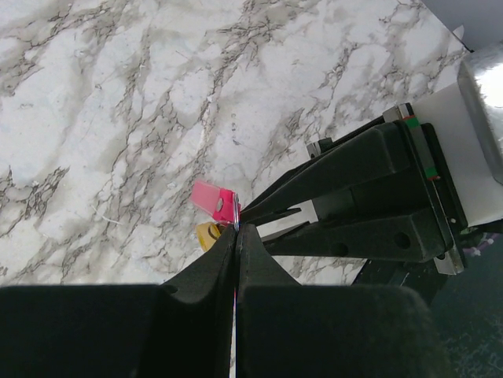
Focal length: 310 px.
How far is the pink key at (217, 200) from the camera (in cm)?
17.6
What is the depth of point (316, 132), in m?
0.435
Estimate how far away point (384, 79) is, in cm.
47.3
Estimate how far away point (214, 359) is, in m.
0.064
